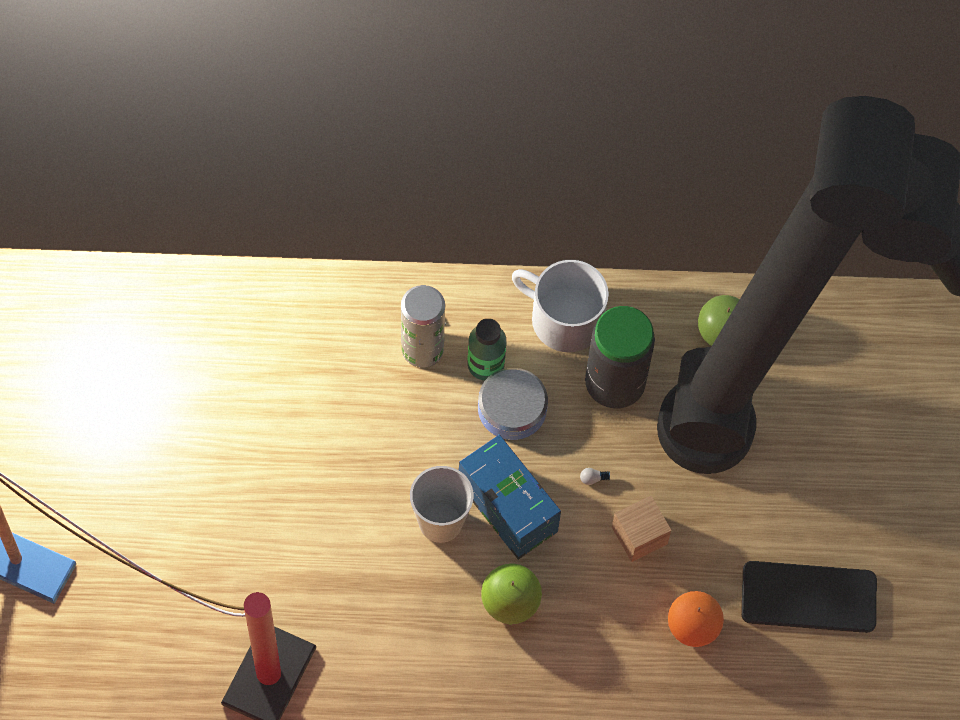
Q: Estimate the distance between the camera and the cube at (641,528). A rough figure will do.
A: 10 feet.
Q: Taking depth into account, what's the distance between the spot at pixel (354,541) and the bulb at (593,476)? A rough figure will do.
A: 1 foot.
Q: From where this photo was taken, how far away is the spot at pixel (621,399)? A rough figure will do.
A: 10 feet.
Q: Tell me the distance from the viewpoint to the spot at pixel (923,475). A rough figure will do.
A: 10 feet.
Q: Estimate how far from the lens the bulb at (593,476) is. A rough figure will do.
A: 10 feet.
